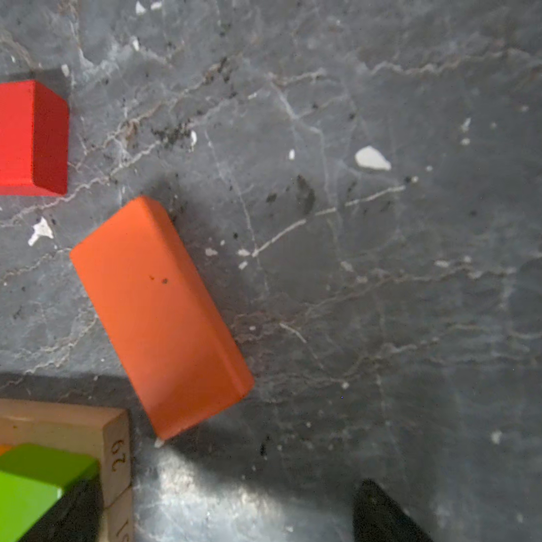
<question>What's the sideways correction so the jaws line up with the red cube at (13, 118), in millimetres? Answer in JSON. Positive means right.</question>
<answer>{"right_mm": -63}</answer>
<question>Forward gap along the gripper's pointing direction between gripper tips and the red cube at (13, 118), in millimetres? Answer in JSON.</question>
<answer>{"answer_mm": 55}</answer>
